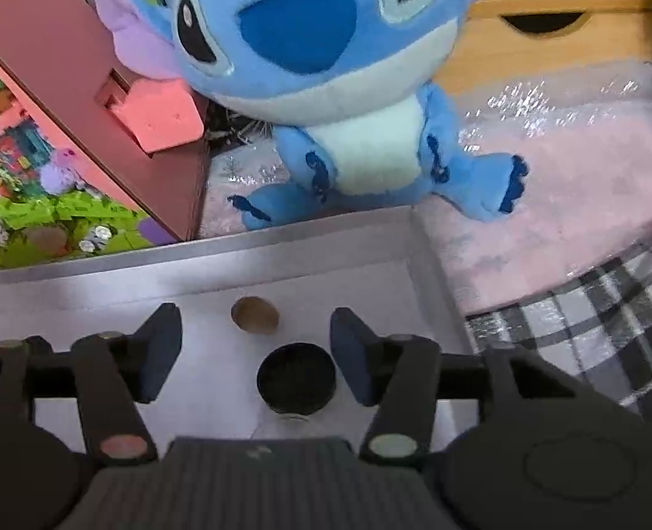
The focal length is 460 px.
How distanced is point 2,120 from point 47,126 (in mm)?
45

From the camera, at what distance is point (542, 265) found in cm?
21.4

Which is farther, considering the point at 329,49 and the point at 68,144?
the point at 68,144

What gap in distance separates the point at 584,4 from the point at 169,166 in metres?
0.308

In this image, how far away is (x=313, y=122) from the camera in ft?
0.683

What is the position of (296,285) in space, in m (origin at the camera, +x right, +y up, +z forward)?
(-0.014, -0.010, 0.226)

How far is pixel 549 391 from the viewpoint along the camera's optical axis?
0.255 feet

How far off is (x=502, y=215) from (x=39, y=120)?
24.0cm

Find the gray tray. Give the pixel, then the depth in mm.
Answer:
(429, 268), 198 mm

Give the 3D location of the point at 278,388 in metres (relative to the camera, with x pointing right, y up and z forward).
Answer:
(-0.019, -0.052, 0.187)

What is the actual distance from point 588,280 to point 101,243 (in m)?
0.263

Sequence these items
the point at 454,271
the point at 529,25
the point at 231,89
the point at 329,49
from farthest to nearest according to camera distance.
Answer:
1. the point at 529,25
2. the point at 454,271
3. the point at 231,89
4. the point at 329,49

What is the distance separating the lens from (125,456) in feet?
0.179

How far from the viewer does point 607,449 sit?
5.5cm

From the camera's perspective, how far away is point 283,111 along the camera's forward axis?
198 millimetres

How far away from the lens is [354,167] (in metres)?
0.226

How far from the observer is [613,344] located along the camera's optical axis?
6.78 inches

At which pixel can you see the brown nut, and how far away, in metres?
(254,314), 0.207 metres

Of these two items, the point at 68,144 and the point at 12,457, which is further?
the point at 68,144
